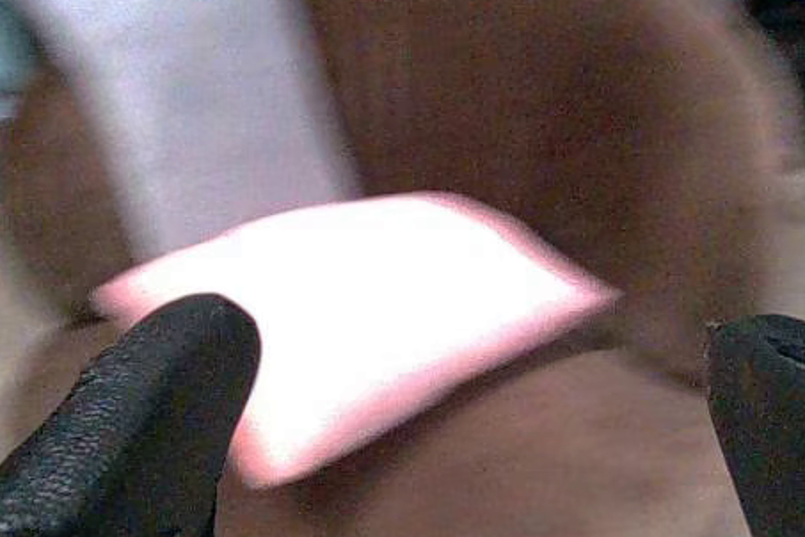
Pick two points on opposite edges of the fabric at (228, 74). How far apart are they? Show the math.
Real span ≈ 25.9 cm
Opposite edges: (89, 118), (315, 48)
Span in pixels = √((315 - 89)² + (118 - 48)²) = 237 px
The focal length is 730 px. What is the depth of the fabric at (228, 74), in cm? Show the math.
Distance from the camera = focal length × real span / span in pixels = 730 × 25.9 / 237 = 79.8 cm
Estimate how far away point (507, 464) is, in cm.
61.6
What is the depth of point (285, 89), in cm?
79.2
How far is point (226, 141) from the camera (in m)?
0.76
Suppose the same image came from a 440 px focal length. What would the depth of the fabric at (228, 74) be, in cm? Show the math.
Distance from the camera = focal length × real span / span in pixels = 440 × 25.9 / 237 = 48.1 cm
